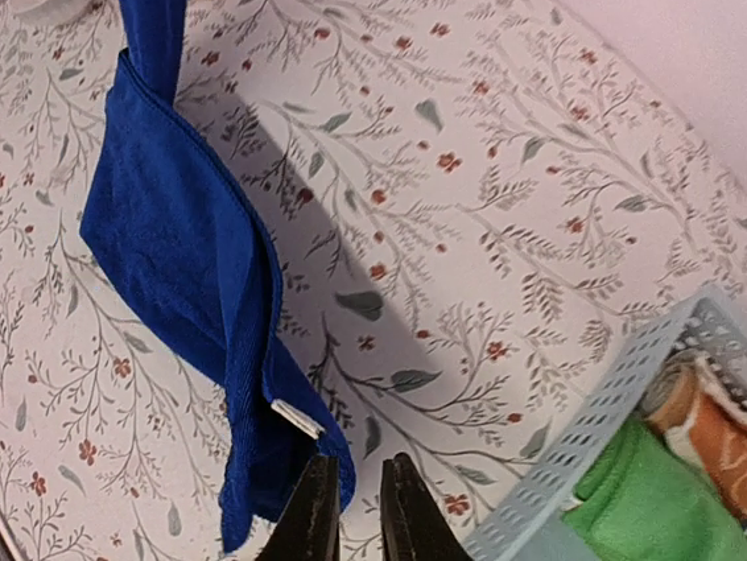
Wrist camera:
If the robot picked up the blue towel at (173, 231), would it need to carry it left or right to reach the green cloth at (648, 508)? right
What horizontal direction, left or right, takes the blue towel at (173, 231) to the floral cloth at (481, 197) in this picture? right
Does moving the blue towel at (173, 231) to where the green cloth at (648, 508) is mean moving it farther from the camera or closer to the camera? closer
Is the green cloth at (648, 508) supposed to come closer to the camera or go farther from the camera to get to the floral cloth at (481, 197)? farther
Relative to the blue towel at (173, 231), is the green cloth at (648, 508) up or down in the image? down
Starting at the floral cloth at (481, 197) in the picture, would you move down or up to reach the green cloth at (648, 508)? down
